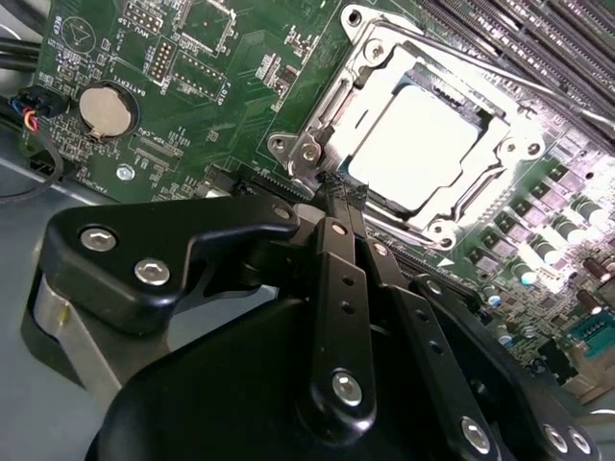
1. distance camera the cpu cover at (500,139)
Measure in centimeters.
15.4 cm.
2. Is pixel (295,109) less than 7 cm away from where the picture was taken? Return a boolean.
False
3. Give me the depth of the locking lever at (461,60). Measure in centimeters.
14.3 cm.
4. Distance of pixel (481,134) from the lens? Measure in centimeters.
15.3 cm.
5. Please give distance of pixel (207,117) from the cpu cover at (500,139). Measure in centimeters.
12.0 cm.
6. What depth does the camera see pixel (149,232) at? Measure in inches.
3.2 in.
